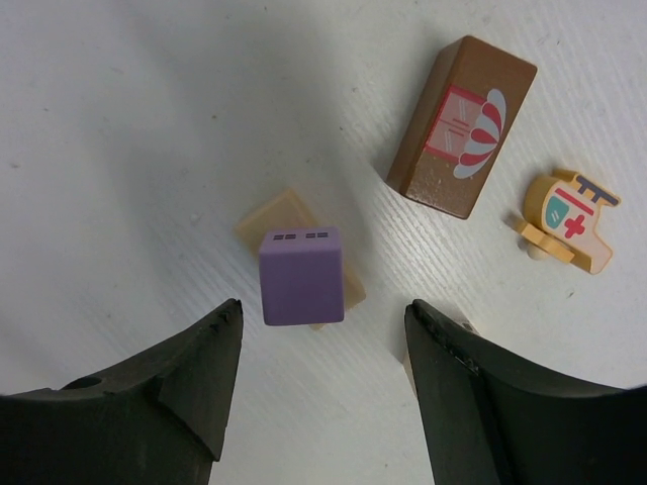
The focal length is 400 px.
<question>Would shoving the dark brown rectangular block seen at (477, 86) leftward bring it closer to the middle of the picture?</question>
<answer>Yes</answer>
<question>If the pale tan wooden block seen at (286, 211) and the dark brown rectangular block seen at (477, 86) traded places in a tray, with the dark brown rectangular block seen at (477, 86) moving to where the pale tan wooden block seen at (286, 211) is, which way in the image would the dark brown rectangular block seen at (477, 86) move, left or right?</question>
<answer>Left</answer>
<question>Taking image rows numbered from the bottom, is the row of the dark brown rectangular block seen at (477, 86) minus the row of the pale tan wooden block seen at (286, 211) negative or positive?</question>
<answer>Positive</answer>
